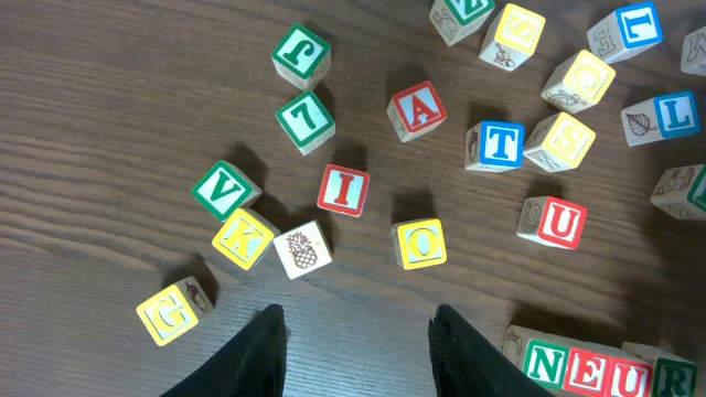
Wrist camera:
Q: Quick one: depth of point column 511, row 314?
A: 270 mm
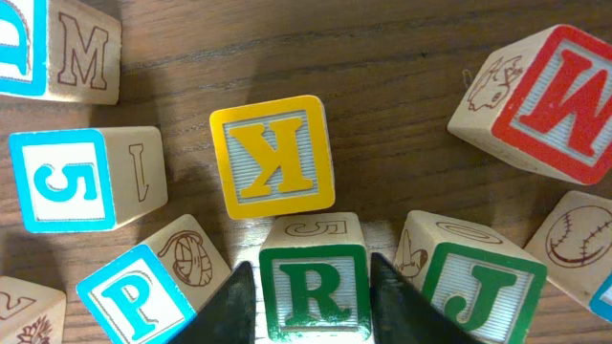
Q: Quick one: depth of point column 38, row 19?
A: 83 mm
